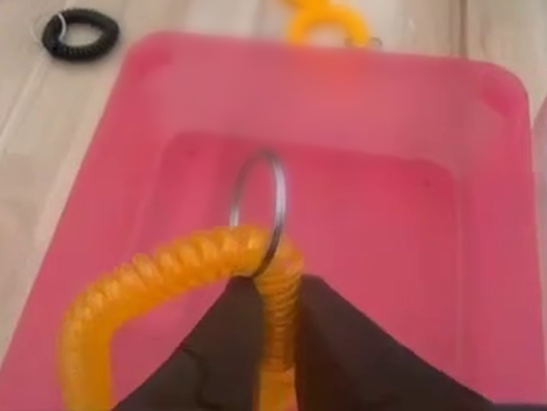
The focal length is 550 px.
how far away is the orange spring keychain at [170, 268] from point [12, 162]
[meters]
0.251
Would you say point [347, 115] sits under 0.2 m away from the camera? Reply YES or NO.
NO.
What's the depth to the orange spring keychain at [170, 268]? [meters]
0.100
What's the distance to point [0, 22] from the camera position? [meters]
0.368
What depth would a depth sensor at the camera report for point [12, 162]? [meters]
0.308
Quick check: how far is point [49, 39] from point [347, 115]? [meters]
0.208
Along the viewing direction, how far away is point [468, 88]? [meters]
0.264
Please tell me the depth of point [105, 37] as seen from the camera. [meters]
0.353
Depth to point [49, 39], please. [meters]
0.352
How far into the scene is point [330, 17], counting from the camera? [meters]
0.366
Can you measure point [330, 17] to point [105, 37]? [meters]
0.150
